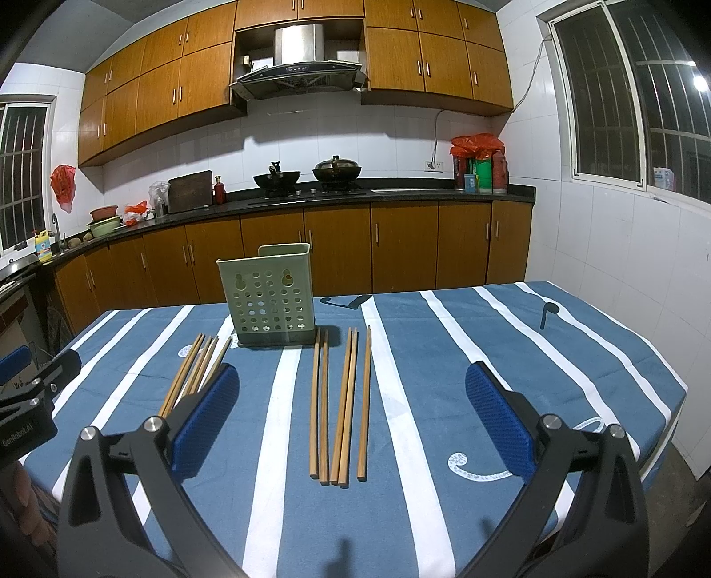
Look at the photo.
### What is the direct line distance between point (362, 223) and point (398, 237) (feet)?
0.8 ft.

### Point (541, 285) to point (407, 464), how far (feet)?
2.0 ft.

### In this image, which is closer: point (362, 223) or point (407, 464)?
Point (407, 464).

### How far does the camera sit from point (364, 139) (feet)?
6.2 ft.

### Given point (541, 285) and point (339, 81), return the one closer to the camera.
Point (541, 285).

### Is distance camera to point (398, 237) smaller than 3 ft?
No.

